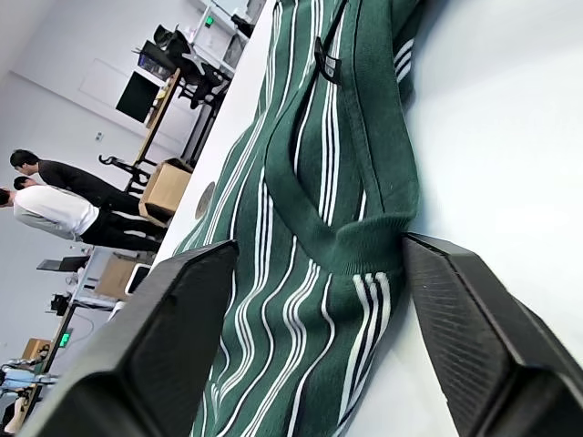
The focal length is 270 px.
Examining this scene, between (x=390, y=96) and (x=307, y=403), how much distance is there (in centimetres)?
14.1

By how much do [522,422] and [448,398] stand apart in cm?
1.9

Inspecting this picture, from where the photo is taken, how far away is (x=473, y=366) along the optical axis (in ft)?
0.19

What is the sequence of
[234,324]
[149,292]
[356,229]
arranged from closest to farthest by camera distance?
[149,292]
[356,229]
[234,324]

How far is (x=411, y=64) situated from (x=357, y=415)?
17.3 cm

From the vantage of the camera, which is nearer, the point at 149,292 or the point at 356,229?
the point at 149,292

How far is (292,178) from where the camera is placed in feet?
0.50

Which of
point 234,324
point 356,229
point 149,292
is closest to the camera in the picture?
point 149,292

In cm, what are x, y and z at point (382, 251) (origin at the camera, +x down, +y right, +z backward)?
(0.7, 3.1, -10.5)

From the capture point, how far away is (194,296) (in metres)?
0.07

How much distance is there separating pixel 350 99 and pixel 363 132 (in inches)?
0.76

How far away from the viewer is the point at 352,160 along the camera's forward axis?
13.4 centimetres

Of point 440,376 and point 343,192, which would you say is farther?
point 343,192

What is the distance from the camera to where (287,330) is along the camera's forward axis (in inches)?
5.34

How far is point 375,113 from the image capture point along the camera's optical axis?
0.436 feet

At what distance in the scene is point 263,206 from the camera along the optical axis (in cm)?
17.0

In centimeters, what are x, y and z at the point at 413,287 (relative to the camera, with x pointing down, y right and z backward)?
(1.7, 3.6, -8.8)

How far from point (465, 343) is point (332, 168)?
0.10m

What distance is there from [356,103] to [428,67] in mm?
42

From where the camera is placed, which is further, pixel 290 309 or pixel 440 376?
pixel 290 309

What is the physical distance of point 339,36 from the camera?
0.503 feet

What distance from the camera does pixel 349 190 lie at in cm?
13.1

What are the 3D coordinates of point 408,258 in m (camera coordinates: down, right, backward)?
(0.008, 0.035, -0.089)
